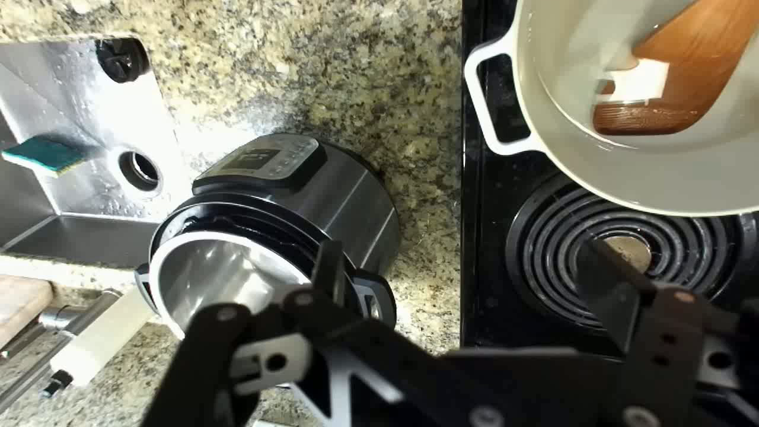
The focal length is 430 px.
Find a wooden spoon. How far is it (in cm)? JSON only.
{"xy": [699, 42], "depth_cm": 31.0}
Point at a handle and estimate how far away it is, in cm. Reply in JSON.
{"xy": [501, 46], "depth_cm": 27.8}
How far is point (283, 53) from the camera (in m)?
0.494
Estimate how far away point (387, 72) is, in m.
0.477
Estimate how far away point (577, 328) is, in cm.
51.0
